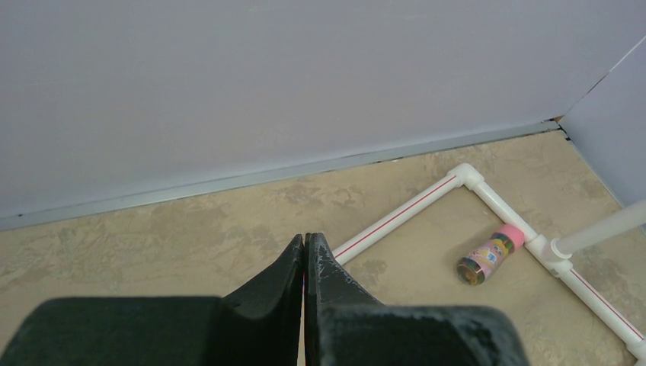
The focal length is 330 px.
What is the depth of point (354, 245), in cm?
49.1
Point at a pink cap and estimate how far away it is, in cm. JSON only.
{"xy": [507, 229], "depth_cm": 52.4}
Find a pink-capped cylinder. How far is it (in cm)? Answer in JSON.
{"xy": [478, 264], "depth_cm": 47.4}
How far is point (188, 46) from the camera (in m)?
0.35
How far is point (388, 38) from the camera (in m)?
0.42
